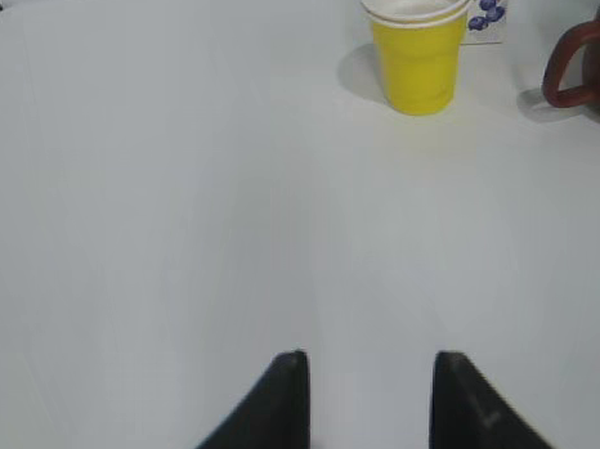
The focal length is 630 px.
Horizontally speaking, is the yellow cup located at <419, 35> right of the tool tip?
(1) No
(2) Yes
(2)
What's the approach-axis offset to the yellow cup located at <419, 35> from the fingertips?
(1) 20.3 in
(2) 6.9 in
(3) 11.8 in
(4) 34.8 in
(3)
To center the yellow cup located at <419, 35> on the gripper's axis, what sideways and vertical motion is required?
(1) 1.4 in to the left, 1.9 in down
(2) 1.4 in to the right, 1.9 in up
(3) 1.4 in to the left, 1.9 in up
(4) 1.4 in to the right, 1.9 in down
(2)
